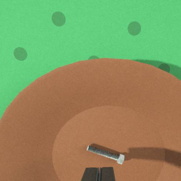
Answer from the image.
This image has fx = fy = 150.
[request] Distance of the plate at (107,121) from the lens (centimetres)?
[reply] The depth is 13.0 centimetres.
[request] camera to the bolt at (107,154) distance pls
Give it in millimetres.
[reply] Its depth is about 131 millimetres.
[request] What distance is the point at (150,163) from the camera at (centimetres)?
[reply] Maybe 13.4 centimetres.
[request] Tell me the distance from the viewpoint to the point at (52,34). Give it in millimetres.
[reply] It's about 123 millimetres away.
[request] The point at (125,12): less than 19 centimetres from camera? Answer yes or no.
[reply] yes
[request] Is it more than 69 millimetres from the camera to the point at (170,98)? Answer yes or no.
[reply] yes
